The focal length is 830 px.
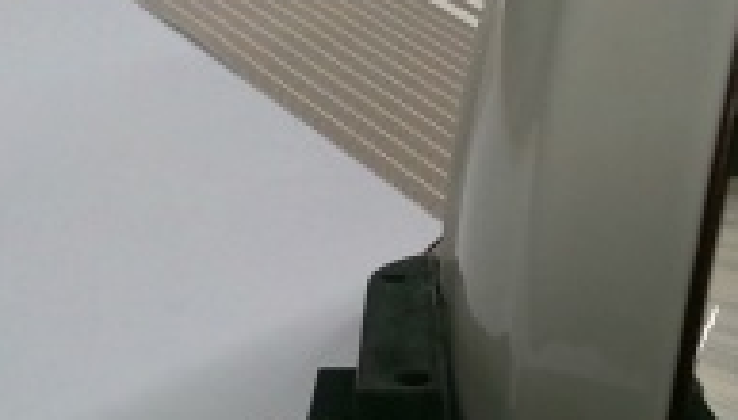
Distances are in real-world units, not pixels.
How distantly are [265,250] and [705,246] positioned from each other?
24.2 centimetres

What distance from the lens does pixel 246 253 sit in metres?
0.29

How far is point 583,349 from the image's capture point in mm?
65

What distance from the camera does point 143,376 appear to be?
0.792 feet

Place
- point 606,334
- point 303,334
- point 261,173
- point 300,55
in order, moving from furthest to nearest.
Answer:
1. point 300,55
2. point 261,173
3. point 303,334
4. point 606,334

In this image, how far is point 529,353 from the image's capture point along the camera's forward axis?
0.07m

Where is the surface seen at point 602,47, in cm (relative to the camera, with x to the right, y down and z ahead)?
(1.8, -1.2, 6.4)

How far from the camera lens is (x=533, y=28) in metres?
0.07

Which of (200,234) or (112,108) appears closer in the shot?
(200,234)

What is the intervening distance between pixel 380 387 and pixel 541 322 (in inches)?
0.80

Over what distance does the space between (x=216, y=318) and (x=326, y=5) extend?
252mm

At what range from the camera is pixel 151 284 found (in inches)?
10.76

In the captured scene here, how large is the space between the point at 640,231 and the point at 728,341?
0.536 feet

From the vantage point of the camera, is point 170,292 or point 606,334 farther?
point 170,292

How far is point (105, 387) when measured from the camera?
236 millimetres

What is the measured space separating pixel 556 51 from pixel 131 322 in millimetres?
216

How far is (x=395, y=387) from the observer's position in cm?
8.0

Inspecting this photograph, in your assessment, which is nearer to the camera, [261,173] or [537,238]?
[537,238]

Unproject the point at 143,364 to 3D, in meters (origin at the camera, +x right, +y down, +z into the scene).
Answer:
(-0.066, 0.046, 0.245)

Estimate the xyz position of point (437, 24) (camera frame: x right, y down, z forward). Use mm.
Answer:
(39, -102, 471)

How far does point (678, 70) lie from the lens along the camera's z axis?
62mm

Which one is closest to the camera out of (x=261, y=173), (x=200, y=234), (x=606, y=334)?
(x=606, y=334)
